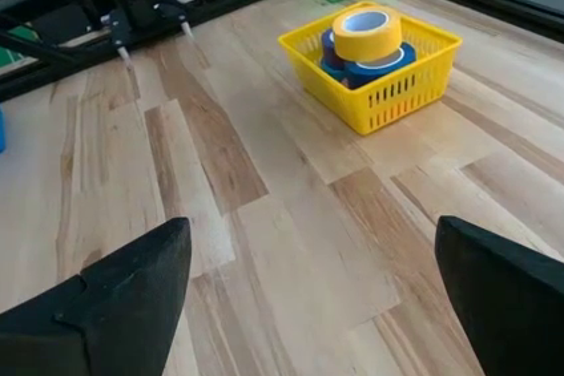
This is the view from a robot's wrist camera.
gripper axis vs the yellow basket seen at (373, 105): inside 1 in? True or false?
False.

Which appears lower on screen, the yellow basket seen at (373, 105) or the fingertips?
The fingertips are lower in the picture.

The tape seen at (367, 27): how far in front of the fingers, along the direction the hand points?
About 0.312 m, forward only.

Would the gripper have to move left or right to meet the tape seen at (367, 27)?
Easy: right.

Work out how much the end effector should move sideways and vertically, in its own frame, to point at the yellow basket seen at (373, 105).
It's 0.067 m right and 0.028 m down in the gripper's frame.

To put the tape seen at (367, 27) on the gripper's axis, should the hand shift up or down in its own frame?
To aim directly at the tape seen at (367, 27), the end effector must shift, in its own frame, up.

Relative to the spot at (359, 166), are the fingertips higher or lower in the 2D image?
The fingertips are lower in the 2D image.

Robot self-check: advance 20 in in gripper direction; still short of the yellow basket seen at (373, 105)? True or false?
False.

